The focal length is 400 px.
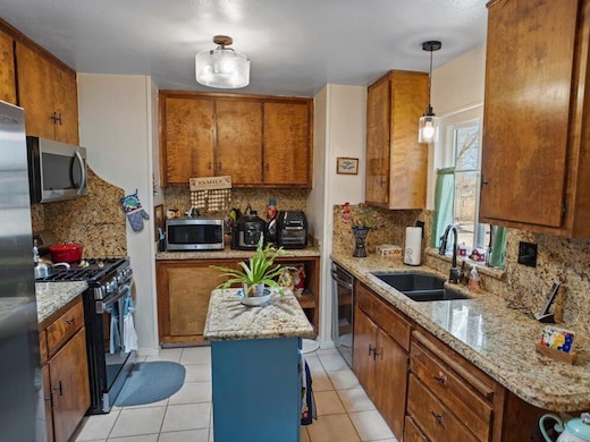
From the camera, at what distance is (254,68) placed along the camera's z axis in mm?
2989

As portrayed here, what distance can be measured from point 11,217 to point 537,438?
1782 millimetres

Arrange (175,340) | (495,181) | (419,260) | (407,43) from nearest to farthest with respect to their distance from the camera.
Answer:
(495,181)
(407,43)
(419,260)
(175,340)

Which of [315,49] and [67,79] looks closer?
[315,49]

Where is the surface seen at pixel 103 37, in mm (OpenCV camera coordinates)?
(-1121, -1077, 2436)

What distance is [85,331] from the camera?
2530 millimetres

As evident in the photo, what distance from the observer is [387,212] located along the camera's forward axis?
3581 mm

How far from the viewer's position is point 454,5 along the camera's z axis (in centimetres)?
189

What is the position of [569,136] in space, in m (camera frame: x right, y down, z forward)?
(1.02, -0.31, 1.45)

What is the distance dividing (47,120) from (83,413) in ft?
6.22

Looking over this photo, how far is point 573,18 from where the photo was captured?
4.64ft

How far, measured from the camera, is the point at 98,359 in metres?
2.58

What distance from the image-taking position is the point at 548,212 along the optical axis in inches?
60.5

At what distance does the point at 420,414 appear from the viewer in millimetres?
1933

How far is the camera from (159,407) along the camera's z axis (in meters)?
2.72

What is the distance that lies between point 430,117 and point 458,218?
2.56 ft

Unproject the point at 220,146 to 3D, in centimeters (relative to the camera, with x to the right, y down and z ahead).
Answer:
(-69, -69, 380)

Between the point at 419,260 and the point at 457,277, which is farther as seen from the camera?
the point at 419,260

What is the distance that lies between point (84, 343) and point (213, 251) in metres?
1.35

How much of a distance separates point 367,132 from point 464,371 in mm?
2351

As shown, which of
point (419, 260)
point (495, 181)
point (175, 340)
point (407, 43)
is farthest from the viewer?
point (175, 340)

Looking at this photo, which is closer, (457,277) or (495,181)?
(495,181)

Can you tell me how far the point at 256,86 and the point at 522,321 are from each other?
2.75m
